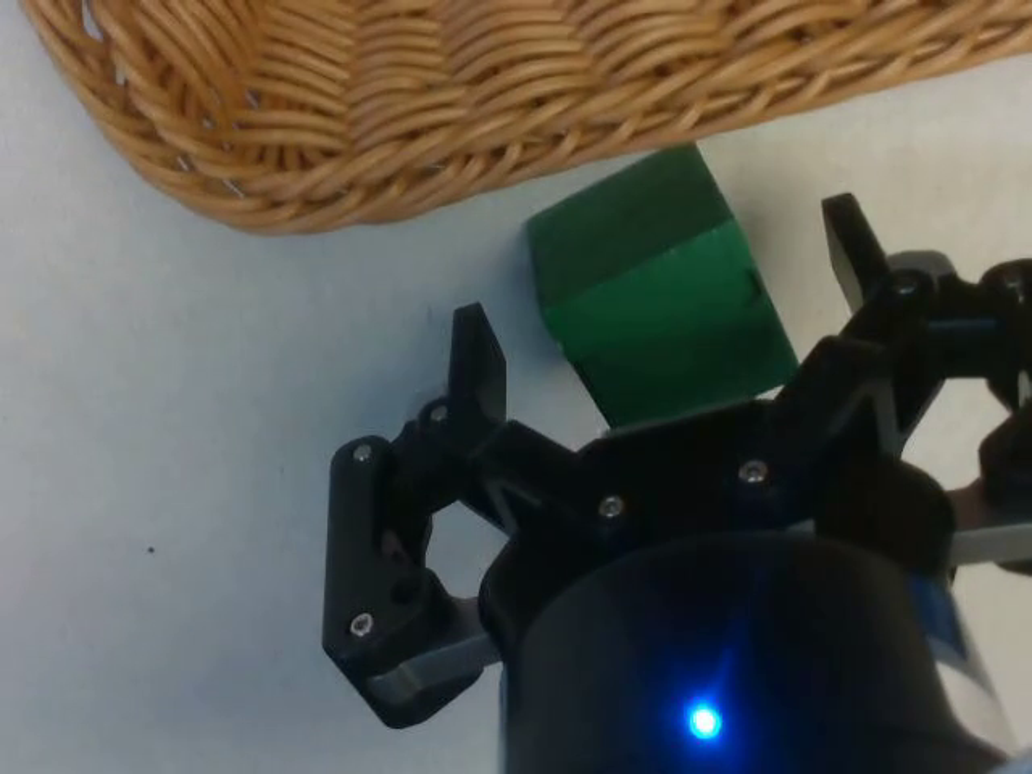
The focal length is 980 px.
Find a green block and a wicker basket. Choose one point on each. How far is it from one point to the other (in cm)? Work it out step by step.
Green block: at (661, 308), depth ≈ 22.4 cm
Wicker basket: at (403, 145), depth ≈ 18.4 cm
Offset in the image plane ≈ 6.0 cm
Depth offset = 22.4 − 18.4 = 4.0 cm
Distance = √(offset in the image plane² + depth offset²) = √(6.0² + 4.0²) = 7.2 cm
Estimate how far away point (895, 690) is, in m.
0.102
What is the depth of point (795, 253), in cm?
27.6
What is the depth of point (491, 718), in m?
0.402
